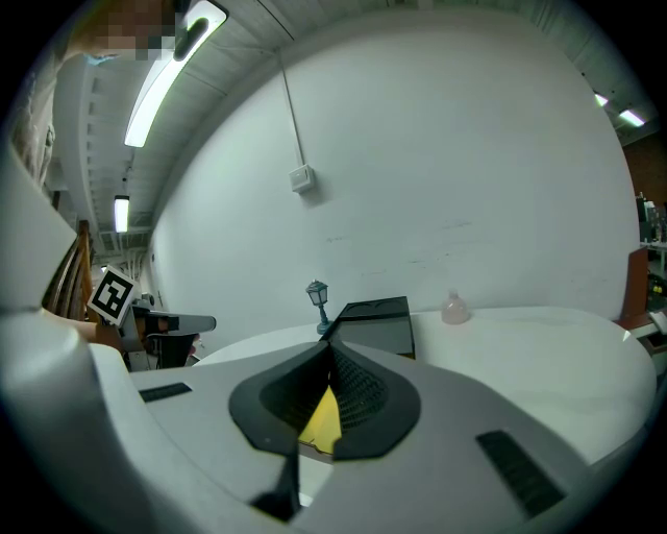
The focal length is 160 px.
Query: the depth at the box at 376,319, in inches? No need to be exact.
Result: ~16 inches
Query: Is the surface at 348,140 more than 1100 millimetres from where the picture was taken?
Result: no
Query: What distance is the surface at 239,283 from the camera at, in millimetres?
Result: ~848 millimetres
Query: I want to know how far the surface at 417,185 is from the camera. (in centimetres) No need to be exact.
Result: ~46 centimetres
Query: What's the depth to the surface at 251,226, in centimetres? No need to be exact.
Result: ~75 centimetres
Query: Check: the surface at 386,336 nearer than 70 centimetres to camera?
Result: yes
